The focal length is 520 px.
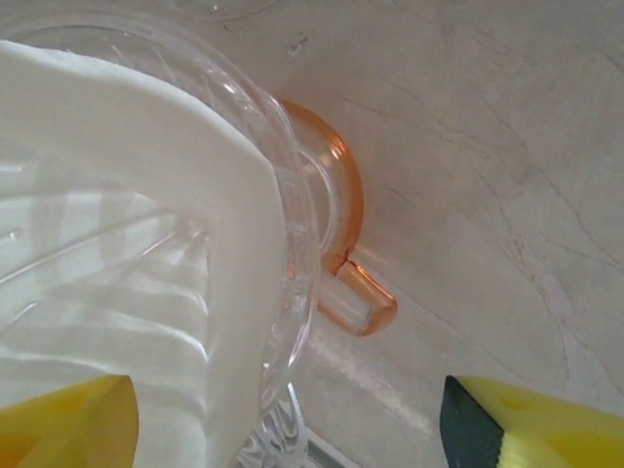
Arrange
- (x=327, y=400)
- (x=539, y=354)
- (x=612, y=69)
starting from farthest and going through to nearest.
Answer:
(x=327, y=400)
(x=539, y=354)
(x=612, y=69)

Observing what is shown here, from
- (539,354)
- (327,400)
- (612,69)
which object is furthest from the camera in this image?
(327,400)

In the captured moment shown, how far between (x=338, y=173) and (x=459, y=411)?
18.4 centimetres

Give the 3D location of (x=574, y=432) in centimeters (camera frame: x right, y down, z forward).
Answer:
(3.6, 2.7, 7.3)

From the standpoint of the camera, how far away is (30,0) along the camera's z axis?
27.5 centimetres

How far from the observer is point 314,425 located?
0.284 m

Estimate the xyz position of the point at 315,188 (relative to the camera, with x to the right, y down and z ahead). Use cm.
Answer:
(0.2, -2.3, 26.3)

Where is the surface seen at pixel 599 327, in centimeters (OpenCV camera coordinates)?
(13.6, 4.4, 25.2)

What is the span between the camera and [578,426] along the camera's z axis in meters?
0.074

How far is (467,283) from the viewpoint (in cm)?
26.0

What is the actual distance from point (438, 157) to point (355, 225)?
5.3 cm

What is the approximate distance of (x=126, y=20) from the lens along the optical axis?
26.8 cm

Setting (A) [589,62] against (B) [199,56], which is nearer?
(A) [589,62]

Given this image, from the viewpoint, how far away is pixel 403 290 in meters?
0.265

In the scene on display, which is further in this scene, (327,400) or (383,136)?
(327,400)

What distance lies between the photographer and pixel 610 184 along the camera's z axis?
0.794 ft

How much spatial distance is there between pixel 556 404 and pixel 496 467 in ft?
0.047

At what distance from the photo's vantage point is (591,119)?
23.9cm

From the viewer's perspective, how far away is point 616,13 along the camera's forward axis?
0.756 feet

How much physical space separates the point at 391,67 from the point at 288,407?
0.187 metres

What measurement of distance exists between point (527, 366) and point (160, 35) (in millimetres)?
253
